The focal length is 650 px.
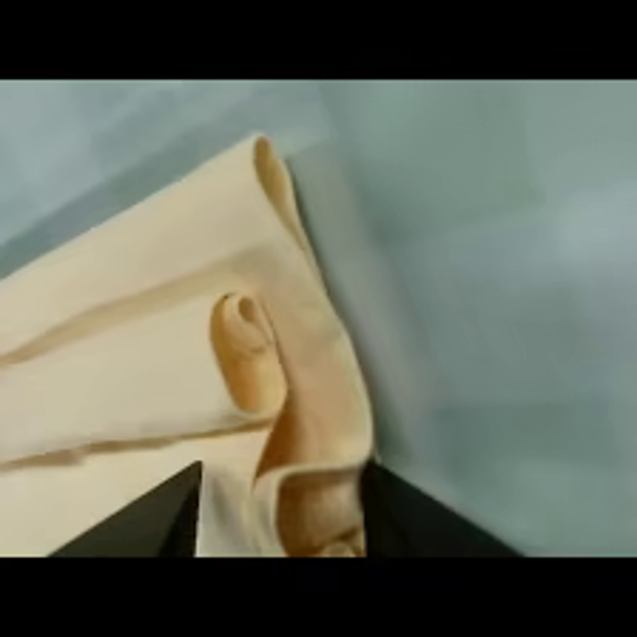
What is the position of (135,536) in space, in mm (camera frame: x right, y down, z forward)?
(-30, 39, 139)

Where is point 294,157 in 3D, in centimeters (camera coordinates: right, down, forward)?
(0.4, -4.8, 16.0)

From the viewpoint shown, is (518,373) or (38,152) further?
(38,152)

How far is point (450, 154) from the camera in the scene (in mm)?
137

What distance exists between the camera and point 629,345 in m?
0.131

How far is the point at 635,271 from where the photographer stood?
0.125 meters

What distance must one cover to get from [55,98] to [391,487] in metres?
0.152

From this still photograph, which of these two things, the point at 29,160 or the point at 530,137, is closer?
the point at 530,137

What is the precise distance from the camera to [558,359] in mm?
141

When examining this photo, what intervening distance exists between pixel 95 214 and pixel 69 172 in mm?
15

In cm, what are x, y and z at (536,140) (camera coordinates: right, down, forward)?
(5.0, -4.1, 12.6)

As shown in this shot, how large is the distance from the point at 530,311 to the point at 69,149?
0.480 feet

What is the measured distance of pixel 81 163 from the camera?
0.670 ft

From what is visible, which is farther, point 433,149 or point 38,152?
point 38,152

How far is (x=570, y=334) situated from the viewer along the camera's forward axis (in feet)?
0.451

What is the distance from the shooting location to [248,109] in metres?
0.162

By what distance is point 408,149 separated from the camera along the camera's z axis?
142mm

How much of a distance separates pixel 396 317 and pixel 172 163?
0.077 m

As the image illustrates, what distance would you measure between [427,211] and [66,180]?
12.5 centimetres

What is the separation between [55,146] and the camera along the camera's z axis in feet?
0.683

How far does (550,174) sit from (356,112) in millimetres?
44
